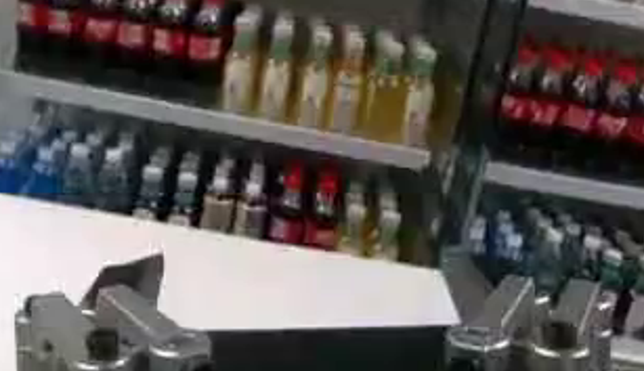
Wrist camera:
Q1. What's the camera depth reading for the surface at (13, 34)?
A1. Approximately 1.36 m

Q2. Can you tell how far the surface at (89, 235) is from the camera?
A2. Approximately 0.62 m

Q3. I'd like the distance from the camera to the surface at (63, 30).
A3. Approximately 1.32 m

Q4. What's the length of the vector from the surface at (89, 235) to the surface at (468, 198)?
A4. Approximately 0.87 m

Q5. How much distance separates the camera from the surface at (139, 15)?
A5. Approximately 1.33 m

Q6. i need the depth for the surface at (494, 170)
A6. Approximately 1.40 m

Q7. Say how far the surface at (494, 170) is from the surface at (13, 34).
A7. Approximately 1.01 m

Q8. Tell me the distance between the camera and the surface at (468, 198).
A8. Approximately 1.34 m

